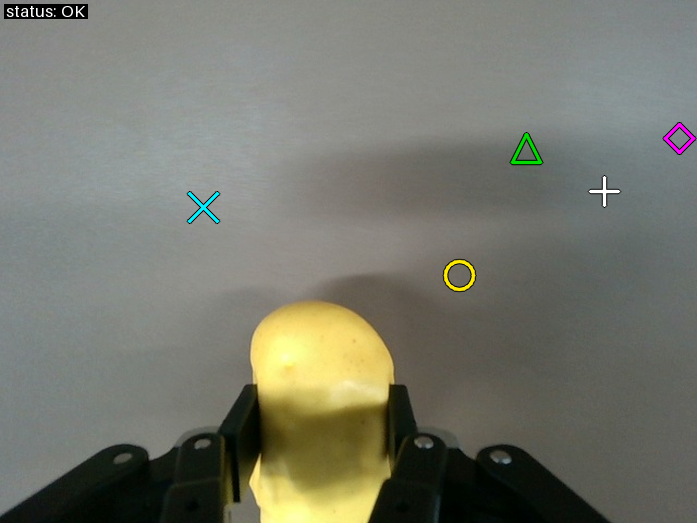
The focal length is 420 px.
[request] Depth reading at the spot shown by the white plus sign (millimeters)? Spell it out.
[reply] One hundred eighty-eight millimetres.
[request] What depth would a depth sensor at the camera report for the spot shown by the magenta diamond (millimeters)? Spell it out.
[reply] One hundred eighty-three millimetres.
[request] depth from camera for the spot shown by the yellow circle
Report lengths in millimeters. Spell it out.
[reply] One hundred ninety-eight millimetres.
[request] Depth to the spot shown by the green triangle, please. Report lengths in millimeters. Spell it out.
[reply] One hundred eighty-five millimetres.
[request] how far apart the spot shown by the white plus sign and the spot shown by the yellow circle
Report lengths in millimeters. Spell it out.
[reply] Seventy-five millimetres.
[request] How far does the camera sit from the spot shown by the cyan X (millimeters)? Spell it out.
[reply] One hundred ninety-four millimetres.
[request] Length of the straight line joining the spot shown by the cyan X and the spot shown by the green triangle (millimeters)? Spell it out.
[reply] One hundred forty-eight millimetres.
